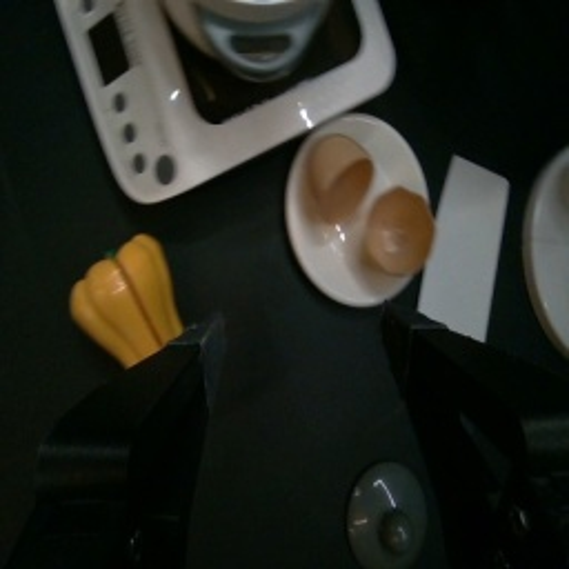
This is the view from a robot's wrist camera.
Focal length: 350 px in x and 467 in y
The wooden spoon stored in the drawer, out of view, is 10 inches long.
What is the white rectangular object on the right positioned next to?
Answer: It is next to the white oval dish holding the brown eggshell-like pieces.
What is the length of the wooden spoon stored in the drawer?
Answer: 10 inches
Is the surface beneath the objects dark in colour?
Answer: Yes, the surface is dark.
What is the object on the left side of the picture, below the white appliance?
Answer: A yellow toy pepper
how far is it the spot at pixel (70, 78) to the whitish blade at (467, 247)
Answer: 28.1 centimeters.
The spot at pixel (70, 78) or the pepper at (125, 305), farther from camera?
Answer: The spot at pixel (70, 78).
